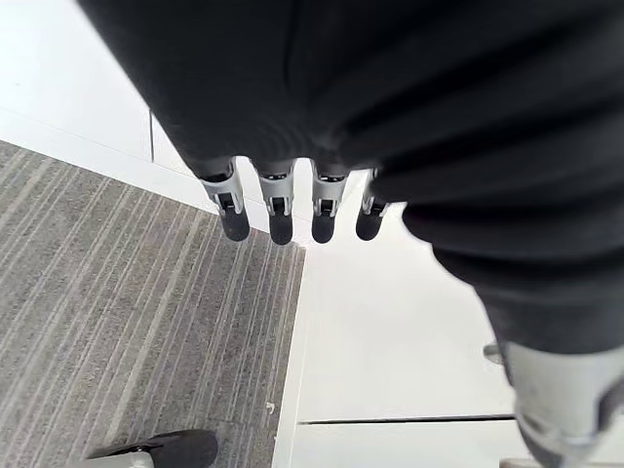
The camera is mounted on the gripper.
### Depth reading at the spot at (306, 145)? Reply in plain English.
The spot at (306, 145) sits about 8 centimetres away.

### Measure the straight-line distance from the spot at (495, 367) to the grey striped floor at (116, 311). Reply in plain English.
Around 61 centimetres.

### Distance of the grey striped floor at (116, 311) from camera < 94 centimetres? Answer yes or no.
Yes.

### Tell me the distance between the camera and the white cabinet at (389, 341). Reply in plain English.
31 centimetres from the camera.

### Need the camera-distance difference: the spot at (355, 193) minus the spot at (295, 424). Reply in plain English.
Roughly 8 centimetres farther from the camera.

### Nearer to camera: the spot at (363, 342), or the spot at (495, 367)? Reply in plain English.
The spot at (495, 367) is closer.

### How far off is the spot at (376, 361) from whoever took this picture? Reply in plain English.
I'd say 32 centimetres.

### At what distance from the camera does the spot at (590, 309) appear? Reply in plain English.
Approximately 6 centimetres.

